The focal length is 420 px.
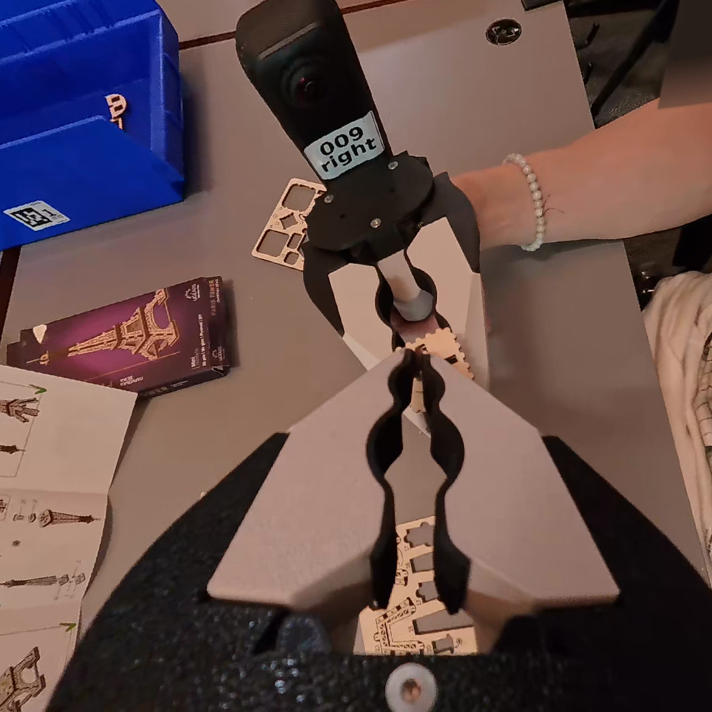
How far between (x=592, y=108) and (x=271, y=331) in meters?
1.316

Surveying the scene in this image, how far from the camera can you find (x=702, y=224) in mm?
414

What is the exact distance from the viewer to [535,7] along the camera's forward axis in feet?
1.483

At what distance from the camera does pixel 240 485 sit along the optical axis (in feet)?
0.279

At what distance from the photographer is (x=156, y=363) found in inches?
15.23

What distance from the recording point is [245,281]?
1.374 feet

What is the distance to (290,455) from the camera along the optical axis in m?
0.092

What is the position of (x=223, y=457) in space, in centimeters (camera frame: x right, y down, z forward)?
(-10.6, 8.7, 35.7)

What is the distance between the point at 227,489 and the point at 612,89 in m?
1.495

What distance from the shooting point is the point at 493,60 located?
442 mm

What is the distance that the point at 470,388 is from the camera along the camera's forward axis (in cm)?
11.0

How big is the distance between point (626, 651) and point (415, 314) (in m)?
0.219

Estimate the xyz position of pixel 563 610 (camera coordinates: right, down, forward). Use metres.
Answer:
(0.031, 0.038, 0.055)

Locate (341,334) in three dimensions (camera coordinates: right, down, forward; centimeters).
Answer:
(-0.6, -0.8, 20.9)

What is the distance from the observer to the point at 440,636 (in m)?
0.260

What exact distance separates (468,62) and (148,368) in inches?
16.71
